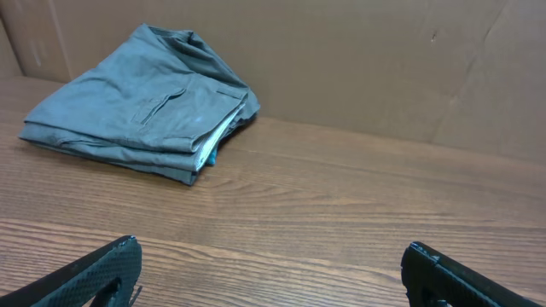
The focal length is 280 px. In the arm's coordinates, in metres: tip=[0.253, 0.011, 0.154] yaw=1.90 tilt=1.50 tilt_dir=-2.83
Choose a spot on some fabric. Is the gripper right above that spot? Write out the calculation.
Fabric: at (142, 116)
Spot straight below the gripper: below the picture
Offset right in the picture ≈ -0.174 m
Offset up in the picture ≈ 0.307 m
Picture right, in the arm's axes = (cos(yaw), sin(yaw)) = (cos(1.90), sin(1.90)) = (-0.323, 0.946)
Picture up, in the arm's axes = (-sin(yaw), cos(yaw)) = (-0.946, -0.323)
Move = offset right × picture right + offset up × picture up = -0.174 × (-0.323, 0.946) + 0.307 × (-0.946, -0.323) = (-0.234, -0.264) m
New position = tip + move = (0.253, 0.011) + (-0.234, -0.264) = (0.019, -0.253) m
Length of the move = √((-0.234)² + (-0.264)²) = 0.353 m
Lined up (within 0.02 m)? 0.353 ≥ 0.02, so no
